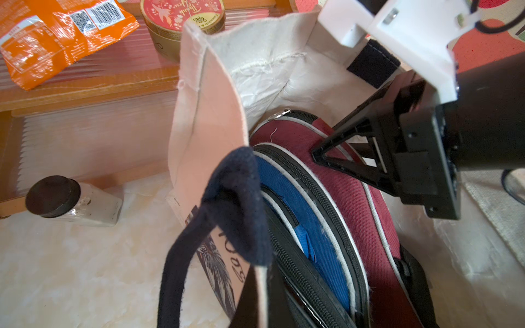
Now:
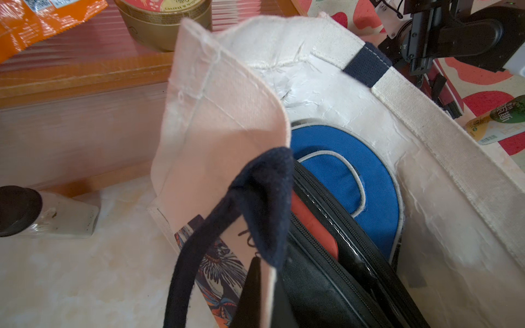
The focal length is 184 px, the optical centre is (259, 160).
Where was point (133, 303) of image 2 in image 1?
[151, 285]
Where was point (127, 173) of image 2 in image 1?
[147, 170]
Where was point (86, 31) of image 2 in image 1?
[122, 48]
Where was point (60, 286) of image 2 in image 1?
[89, 267]
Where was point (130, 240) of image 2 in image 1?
[149, 229]
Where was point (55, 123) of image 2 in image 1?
[85, 126]
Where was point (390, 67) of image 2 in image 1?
moved
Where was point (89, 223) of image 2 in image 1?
[114, 213]
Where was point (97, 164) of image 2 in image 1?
[121, 162]
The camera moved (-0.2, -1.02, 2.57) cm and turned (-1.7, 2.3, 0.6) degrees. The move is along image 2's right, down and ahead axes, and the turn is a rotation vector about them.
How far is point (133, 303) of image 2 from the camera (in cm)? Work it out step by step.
In image 1: (151, 285)
Lens distortion: small, but non-square pixels can throw off triangulation
Estimated depth ≈ 23.7 cm
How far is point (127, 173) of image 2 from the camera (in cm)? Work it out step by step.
In image 1: (147, 170)
Lens distortion: small
Without the rotation = (147, 170) rotated by (1.7, -2.3, -0.6) degrees = (137, 166)
Shift in x = 137 - 127 = 10 px
Pixels from centre = 137 - 259 = -122 px
Depth = (focal length · move right - pixels from centre · move ahead) / shift = (184 · (-0.2) - (-122) · 2.57) / 10 = (-36.8 - (-313.54)) / 10 = 276.74 / 10 = 27.7 cm
